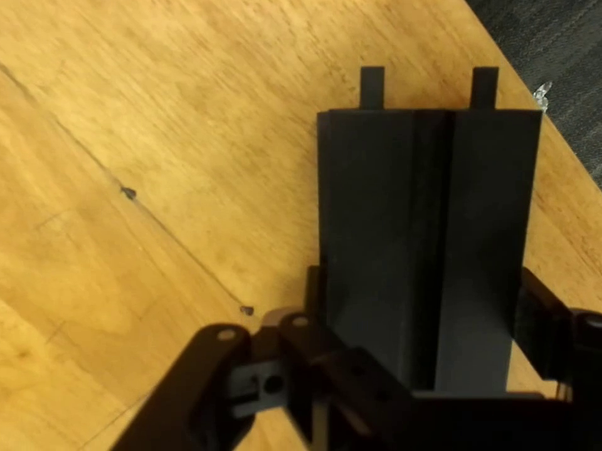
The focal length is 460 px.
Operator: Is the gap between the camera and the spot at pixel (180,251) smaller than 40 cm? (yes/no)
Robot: Yes.
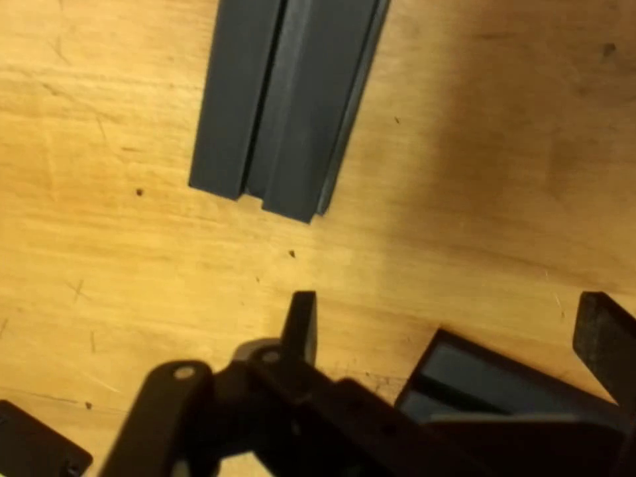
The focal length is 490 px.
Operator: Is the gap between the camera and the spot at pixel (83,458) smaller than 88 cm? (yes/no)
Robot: Yes.
